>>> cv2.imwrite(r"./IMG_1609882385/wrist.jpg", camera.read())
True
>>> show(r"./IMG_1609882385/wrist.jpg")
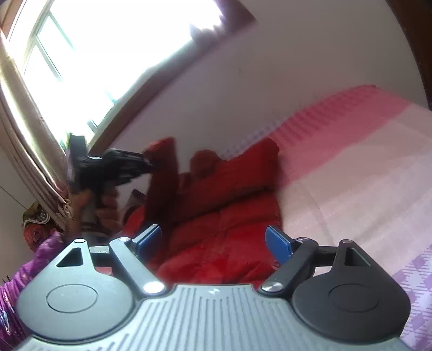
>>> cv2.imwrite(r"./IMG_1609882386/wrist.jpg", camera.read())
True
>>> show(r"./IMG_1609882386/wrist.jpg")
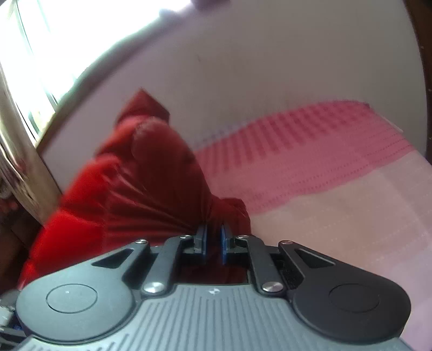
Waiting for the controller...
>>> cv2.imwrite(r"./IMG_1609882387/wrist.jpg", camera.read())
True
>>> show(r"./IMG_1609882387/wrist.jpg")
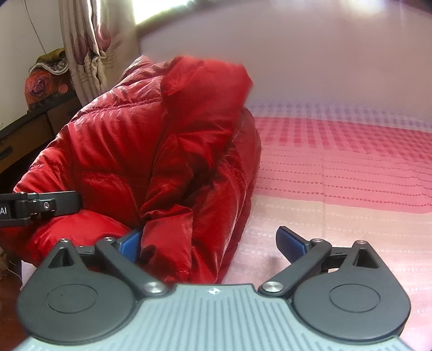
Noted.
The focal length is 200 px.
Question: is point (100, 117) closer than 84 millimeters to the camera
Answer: No.

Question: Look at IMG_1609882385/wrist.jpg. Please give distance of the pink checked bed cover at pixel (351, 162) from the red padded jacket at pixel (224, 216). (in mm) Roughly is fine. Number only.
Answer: 244

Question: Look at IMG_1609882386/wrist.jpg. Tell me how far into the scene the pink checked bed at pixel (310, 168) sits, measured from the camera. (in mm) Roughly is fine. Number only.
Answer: 273

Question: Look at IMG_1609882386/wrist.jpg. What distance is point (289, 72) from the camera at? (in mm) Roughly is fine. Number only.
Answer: 385

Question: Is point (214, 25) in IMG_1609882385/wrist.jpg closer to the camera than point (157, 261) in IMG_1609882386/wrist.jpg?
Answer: No.

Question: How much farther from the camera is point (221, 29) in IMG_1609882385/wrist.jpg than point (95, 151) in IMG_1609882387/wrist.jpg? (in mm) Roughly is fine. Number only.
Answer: 334

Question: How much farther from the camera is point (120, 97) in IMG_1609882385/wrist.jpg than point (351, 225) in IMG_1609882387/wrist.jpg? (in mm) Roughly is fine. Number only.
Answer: 614

